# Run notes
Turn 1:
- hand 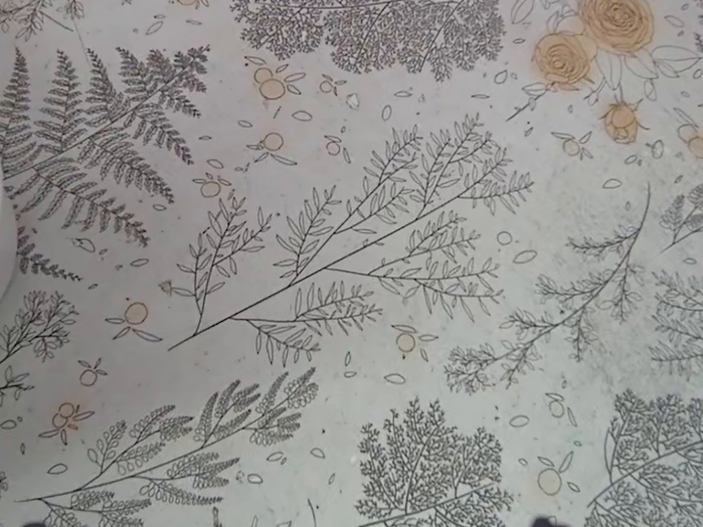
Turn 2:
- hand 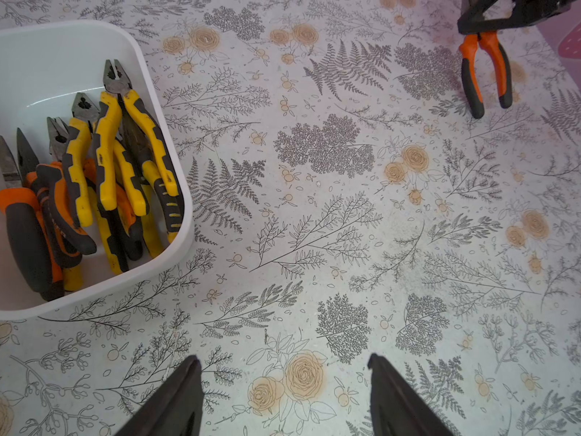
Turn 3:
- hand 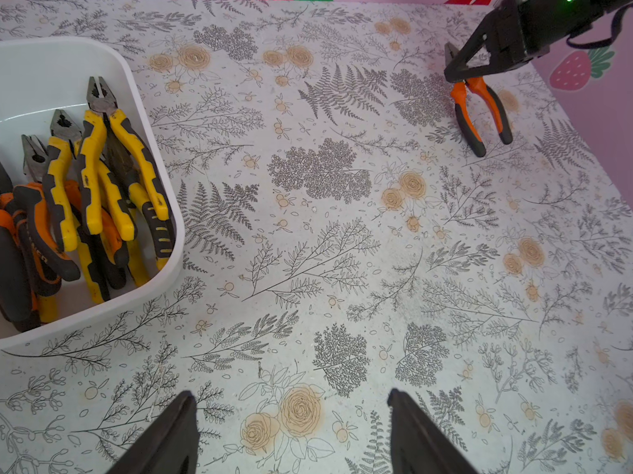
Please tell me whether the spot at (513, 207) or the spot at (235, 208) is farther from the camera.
The spot at (513, 207)
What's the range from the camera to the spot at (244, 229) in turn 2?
10.5 inches
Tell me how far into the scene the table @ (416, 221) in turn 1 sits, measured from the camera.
11.3 inches
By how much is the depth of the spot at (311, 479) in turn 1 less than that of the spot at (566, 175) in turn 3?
7.2 inches
